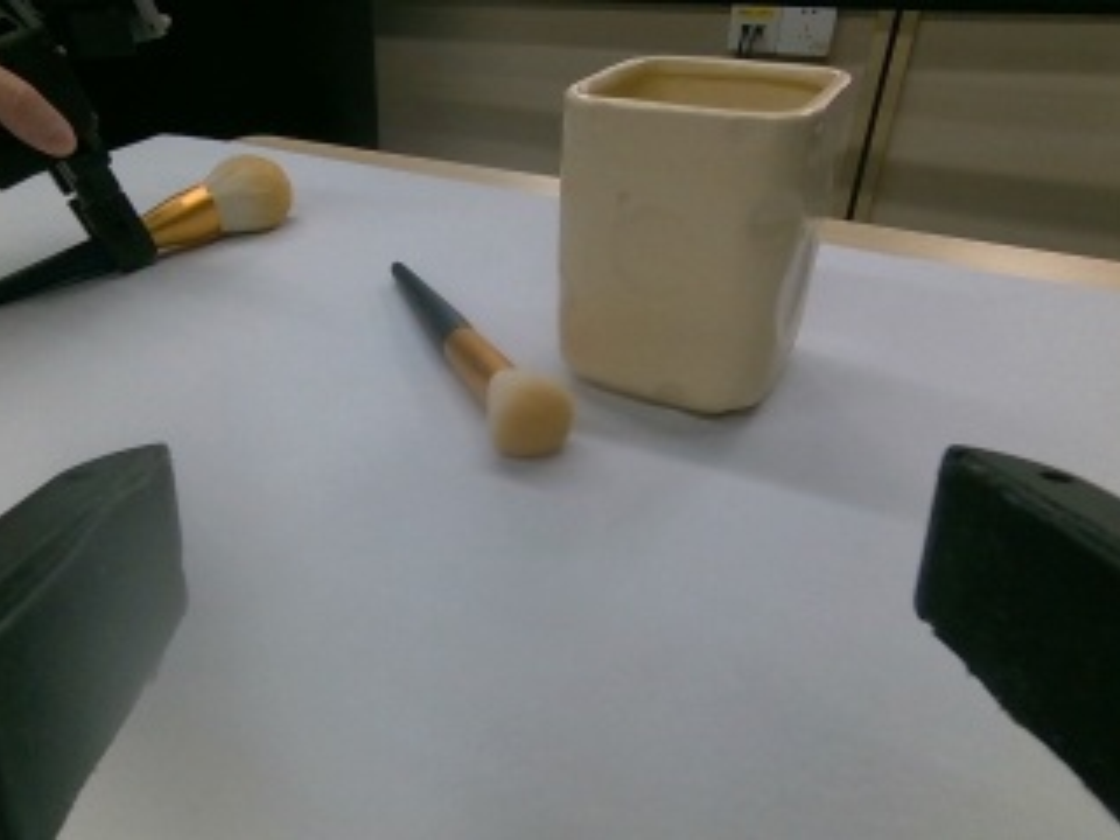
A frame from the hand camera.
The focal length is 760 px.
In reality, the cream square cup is 83mm wide.
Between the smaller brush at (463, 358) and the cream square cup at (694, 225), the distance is 102mm.
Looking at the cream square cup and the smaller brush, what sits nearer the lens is the cream square cup.
